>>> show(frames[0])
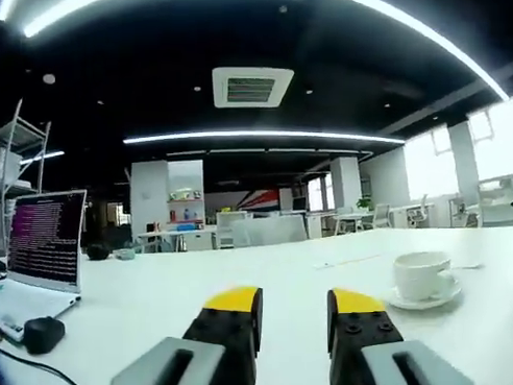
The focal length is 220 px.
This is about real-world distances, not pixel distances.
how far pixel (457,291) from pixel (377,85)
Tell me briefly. About 3.3 m apart.
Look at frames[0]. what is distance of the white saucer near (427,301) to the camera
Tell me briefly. Close to 0.2 m.
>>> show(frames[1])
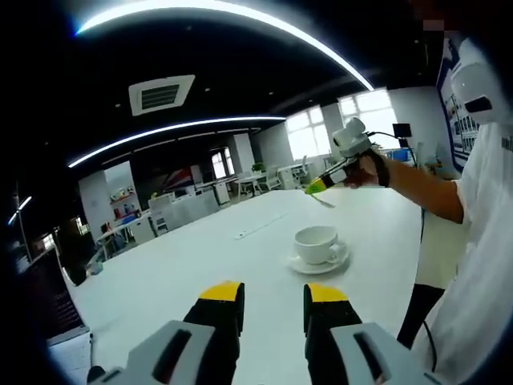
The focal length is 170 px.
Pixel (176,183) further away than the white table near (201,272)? Yep
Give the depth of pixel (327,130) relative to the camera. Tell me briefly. I'd estimate 4.3 m.
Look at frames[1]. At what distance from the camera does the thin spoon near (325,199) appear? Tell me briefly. Maybe 0.8 m.
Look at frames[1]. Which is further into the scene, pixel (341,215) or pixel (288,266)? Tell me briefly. Pixel (341,215) sits farther back.
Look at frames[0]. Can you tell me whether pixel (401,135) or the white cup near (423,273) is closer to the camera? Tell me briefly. the white cup near (423,273)
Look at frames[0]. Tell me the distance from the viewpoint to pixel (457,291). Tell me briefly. About 0.2 m.
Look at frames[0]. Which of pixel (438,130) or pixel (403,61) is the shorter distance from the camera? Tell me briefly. pixel (403,61)
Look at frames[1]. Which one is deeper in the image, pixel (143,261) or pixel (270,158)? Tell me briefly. Pixel (270,158), it's more distant.
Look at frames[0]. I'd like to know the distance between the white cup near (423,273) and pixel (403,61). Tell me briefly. 3.0 m
